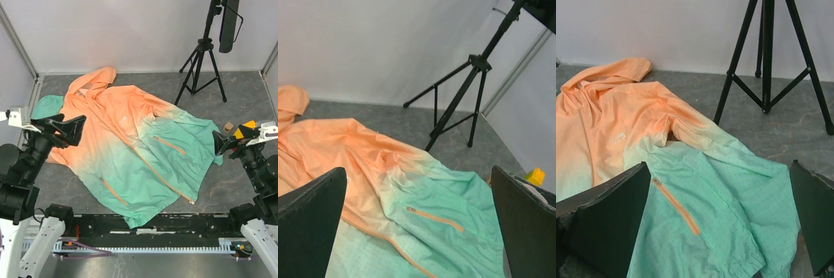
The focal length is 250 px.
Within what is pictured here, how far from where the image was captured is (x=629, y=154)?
0.529 m

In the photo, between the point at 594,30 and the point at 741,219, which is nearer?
the point at 741,219

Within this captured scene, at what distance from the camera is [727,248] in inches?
14.90

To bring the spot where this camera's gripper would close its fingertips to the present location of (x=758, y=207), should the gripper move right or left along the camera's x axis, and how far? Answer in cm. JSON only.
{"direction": "right", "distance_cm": 9.4}

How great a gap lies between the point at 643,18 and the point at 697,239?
0.607 m

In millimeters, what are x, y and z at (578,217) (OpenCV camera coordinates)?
(-35, 24, 81)

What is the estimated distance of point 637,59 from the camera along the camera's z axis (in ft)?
2.533

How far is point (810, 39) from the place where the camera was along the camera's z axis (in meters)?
0.591

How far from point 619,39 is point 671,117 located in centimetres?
38.1

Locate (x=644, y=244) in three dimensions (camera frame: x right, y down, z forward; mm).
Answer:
(-79, 170, 413)

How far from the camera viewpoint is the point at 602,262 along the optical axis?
0.096 meters

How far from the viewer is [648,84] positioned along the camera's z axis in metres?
0.671

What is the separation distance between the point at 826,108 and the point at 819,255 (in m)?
0.434

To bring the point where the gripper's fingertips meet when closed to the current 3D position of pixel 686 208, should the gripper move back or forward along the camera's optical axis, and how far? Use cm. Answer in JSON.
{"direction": "forward", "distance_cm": 29.9}

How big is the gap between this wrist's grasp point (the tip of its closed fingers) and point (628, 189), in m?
0.054

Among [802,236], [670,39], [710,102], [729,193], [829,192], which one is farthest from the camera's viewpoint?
[670,39]

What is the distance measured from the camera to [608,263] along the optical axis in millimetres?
100

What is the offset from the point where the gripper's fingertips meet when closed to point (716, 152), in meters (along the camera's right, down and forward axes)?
(0.030, 0.011, 0.366)

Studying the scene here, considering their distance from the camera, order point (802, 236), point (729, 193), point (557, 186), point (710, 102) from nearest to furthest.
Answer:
point (802, 236) < point (729, 193) < point (557, 186) < point (710, 102)

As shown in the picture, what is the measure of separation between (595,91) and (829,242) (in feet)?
2.390

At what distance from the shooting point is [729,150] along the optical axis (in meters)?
0.508

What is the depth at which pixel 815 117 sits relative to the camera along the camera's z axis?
0.549 m

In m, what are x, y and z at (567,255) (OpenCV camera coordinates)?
(-0.036, 0.033, 0.075)

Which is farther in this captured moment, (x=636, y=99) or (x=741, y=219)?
(x=636, y=99)

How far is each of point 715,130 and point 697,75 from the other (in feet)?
0.906

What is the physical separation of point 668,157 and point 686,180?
6.2 cm

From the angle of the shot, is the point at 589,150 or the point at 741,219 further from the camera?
the point at 589,150
